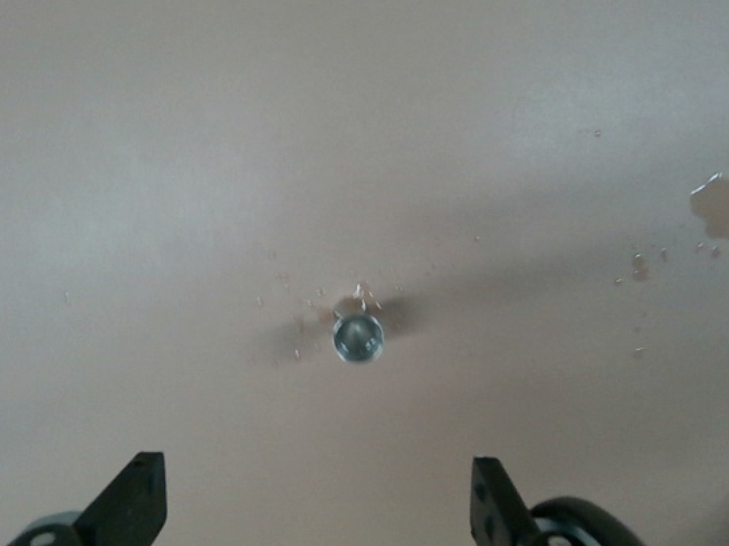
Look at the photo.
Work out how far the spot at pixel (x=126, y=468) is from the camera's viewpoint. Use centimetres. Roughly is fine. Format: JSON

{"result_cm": 14}

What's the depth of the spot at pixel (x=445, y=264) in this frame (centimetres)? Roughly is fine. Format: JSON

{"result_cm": 60}

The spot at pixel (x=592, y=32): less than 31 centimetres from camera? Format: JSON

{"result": false}

